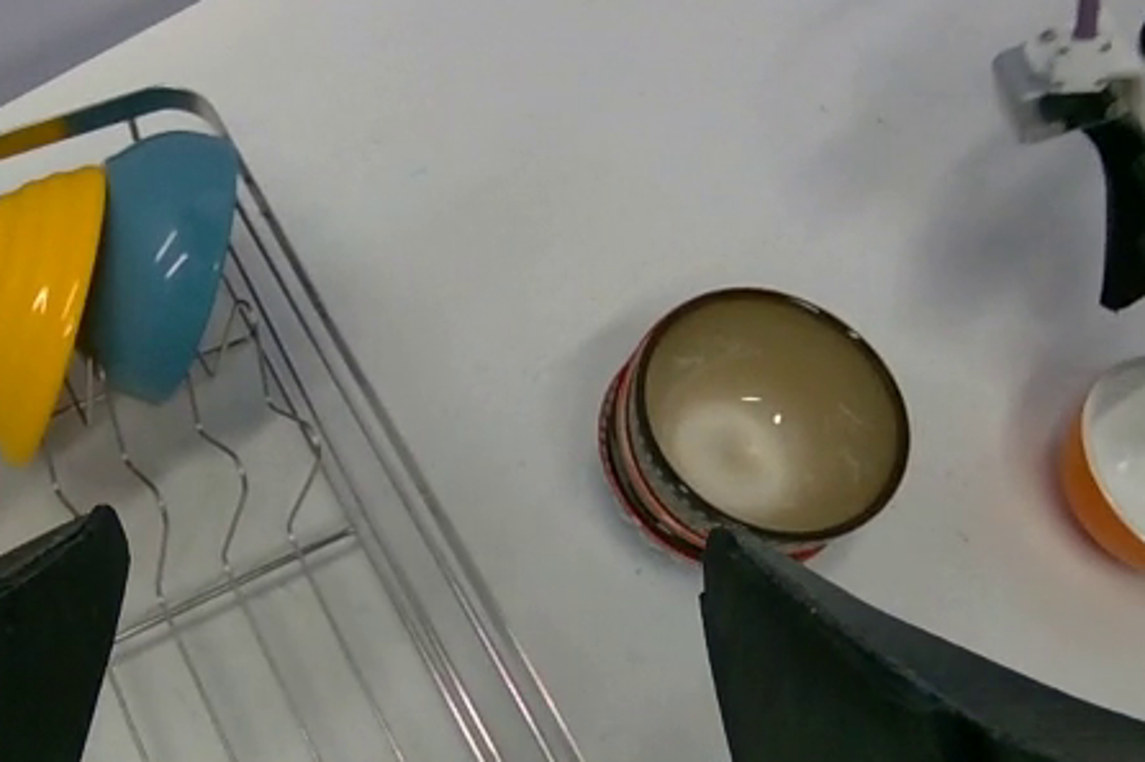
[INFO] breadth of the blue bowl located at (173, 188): 4.6 cm
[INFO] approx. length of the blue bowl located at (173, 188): 10.5 cm
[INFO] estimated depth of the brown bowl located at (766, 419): 45.0 cm
